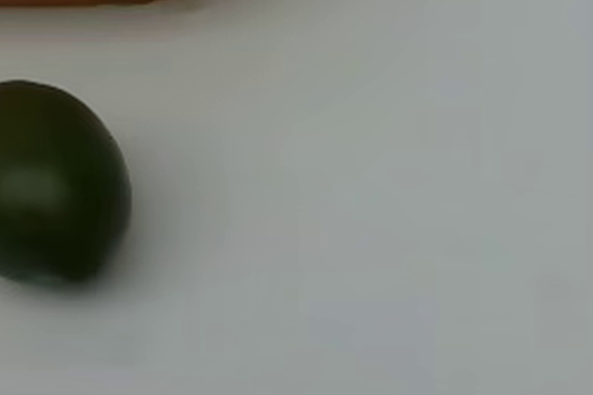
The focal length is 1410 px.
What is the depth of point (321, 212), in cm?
48.2
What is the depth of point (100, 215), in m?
0.440
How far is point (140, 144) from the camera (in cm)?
50.9
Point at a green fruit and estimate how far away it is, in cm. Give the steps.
Location: (27, 165)
Endpoints: (31, 83), (31, 280)
Apparent span = 280 - 83 = 197 px
Real span ~ 6.3 cm
Depth = focal length * real span / apparent span = 1410 * 6.3 / 197 = 45.1 cm
